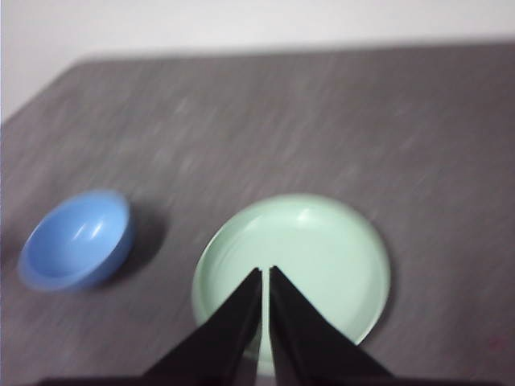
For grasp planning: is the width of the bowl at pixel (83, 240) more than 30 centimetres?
no

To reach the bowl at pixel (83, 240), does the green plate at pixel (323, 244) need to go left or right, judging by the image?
left

